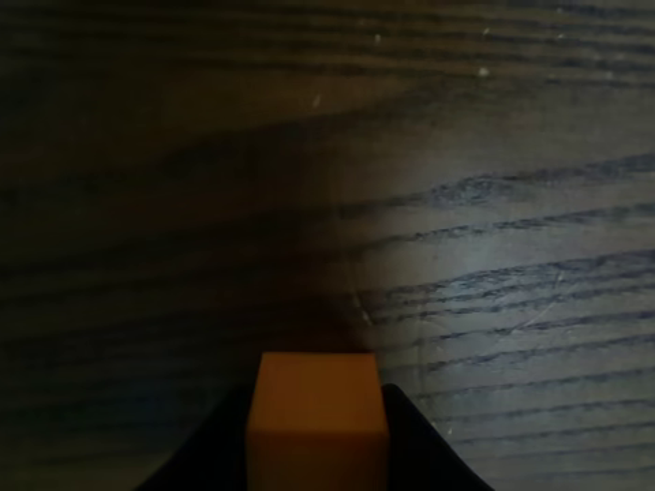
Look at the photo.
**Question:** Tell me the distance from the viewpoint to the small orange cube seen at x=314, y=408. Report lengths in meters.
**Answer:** The small orange cube seen at x=314, y=408 sits about 0.084 meters away.

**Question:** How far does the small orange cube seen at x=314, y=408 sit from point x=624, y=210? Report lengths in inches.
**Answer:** Straight line: 3.1 inches.

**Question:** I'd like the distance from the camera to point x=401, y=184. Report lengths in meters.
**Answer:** Looks like 0.093 meters.

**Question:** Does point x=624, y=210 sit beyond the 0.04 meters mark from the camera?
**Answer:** yep

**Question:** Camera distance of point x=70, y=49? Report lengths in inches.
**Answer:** Around 3.2 inches.

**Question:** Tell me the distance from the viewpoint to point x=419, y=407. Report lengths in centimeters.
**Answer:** Maybe 10.8 centimeters.

